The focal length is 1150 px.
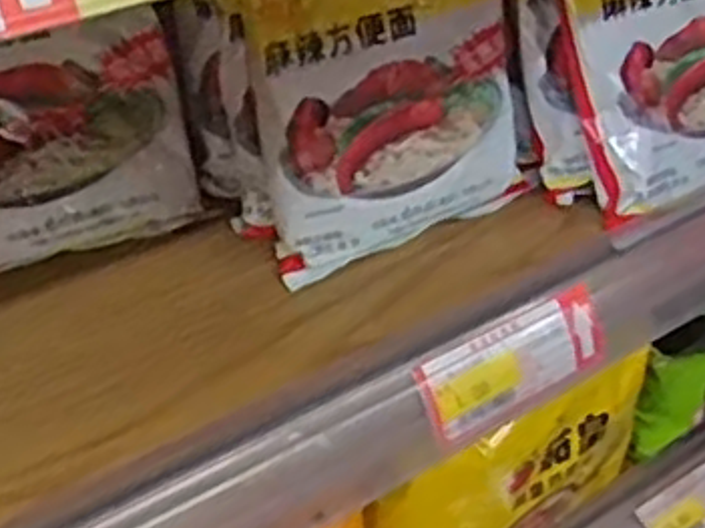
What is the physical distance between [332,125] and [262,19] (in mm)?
58

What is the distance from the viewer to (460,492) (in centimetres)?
57.8

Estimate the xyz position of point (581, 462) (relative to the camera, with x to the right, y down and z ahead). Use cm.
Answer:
(12.4, 10.7, 61.3)

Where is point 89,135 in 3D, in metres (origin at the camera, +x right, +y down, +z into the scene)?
(-0.116, -0.057, 0.518)

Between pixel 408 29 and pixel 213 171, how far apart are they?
11.7cm

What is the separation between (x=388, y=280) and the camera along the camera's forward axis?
0.52 metres

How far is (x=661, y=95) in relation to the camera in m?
0.55

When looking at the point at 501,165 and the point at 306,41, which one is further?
the point at 501,165

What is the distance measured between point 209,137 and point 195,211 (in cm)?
3.6

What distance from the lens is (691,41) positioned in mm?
554

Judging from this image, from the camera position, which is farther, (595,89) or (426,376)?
(595,89)

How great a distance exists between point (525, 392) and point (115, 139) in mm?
214

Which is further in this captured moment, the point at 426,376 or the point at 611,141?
the point at 611,141

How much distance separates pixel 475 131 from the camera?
1.789 ft

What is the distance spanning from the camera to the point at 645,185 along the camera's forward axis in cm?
54.5

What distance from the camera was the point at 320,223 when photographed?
0.52 meters

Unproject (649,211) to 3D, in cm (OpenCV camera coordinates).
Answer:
(14.4, -2.5, 54.8)

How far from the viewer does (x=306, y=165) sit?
1.646 feet

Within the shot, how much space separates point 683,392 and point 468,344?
251mm

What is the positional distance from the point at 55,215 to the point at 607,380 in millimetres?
294

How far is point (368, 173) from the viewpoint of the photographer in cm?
51.9
